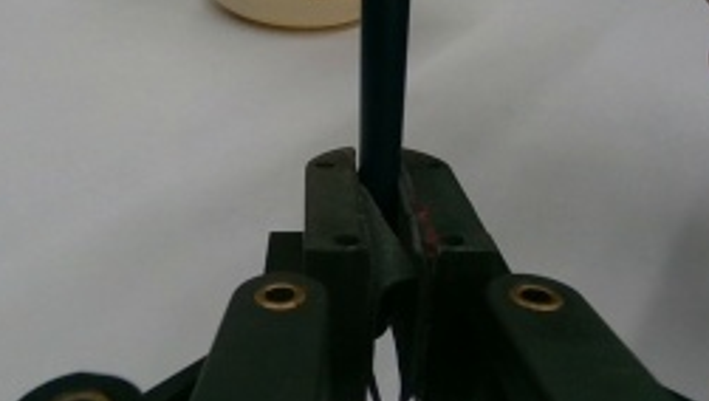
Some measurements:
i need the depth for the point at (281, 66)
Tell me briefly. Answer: Roughly 273 mm from the viewpoint.
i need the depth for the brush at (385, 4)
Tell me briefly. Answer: Roughly 76 mm from the viewpoint.
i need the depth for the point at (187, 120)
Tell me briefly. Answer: Roughly 233 mm from the viewpoint.
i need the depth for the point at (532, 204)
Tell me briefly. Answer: Roughly 214 mm from the viewpoint.
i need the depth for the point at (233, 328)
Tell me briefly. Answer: Roughly 66 mm from the viewpoint.
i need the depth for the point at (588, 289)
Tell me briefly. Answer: Roughly 185 mm from the viewpoint.
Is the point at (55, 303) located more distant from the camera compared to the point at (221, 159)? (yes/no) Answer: no
